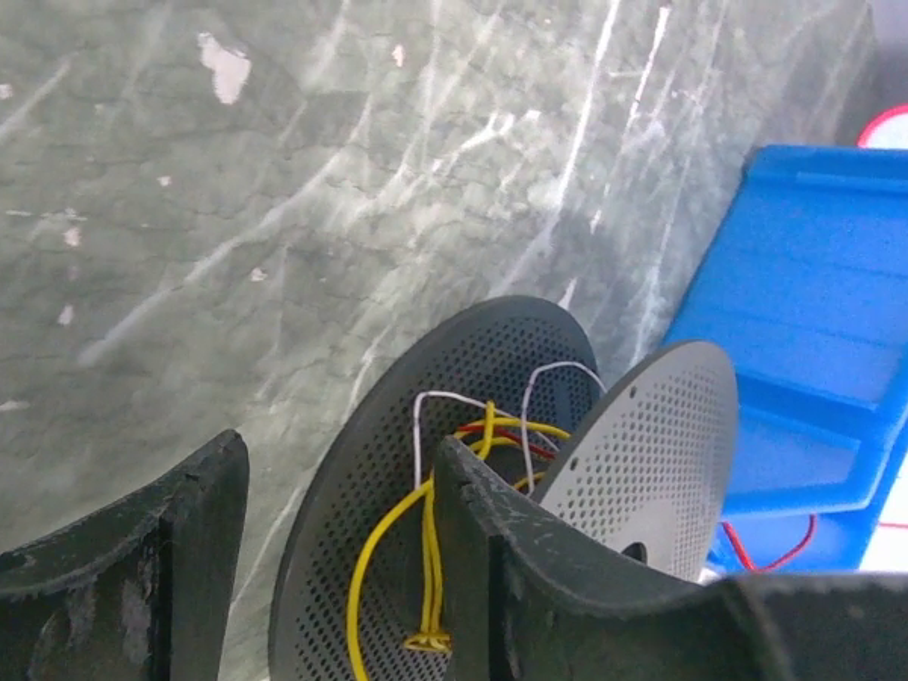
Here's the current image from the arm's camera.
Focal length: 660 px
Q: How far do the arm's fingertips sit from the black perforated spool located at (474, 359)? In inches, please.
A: 3.7
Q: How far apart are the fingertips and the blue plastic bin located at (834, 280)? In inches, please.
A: 11.6
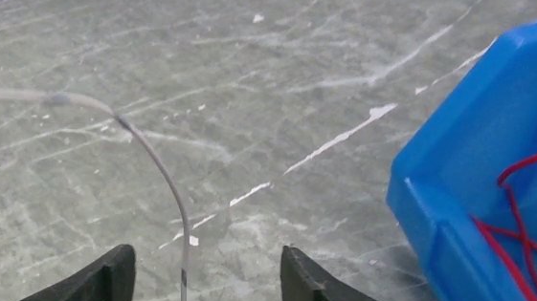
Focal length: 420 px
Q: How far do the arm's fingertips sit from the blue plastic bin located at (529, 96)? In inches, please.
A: 5.6
